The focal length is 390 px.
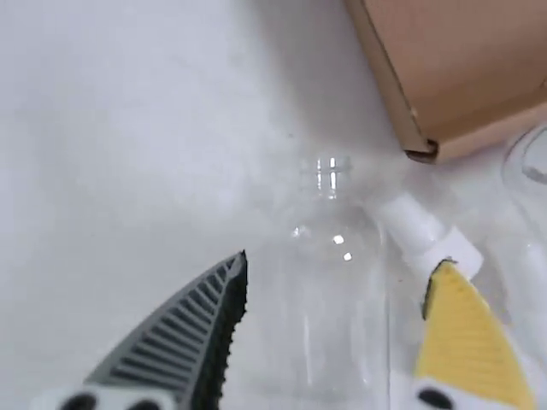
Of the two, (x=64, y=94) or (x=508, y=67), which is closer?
(x=508, y=67)

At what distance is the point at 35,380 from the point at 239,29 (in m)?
0.207

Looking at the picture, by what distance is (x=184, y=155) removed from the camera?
0.558 feet

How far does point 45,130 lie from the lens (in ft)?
0.602

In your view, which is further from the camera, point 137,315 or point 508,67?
point 137,315

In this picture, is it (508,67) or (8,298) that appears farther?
(8,298)

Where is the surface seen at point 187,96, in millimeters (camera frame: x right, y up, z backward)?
(-38, 47, -166)

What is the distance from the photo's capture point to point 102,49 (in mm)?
171

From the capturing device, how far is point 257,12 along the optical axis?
155mm

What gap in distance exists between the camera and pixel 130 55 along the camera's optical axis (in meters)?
0.169

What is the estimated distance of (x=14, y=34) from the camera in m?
0.181

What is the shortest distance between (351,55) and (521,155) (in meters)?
0.073

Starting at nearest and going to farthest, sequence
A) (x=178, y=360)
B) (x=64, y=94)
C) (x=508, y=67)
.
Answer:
(x=178, y=360)
(x=508, y=67)
(x=64, y=94)

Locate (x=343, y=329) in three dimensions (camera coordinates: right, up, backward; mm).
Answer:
(29, -53, -167)

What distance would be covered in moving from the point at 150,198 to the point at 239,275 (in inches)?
3.01

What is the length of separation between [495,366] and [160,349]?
0.072 m

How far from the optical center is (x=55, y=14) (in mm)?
174

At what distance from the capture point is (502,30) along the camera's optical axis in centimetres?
13.6

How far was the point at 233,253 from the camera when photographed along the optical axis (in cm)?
17.2

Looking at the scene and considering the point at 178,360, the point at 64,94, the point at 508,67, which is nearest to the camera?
the point at 178,360

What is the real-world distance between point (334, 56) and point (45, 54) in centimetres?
13.2

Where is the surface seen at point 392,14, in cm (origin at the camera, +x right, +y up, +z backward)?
(4.3, 7.1, -14.3)

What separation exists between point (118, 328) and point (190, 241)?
0.198 ft
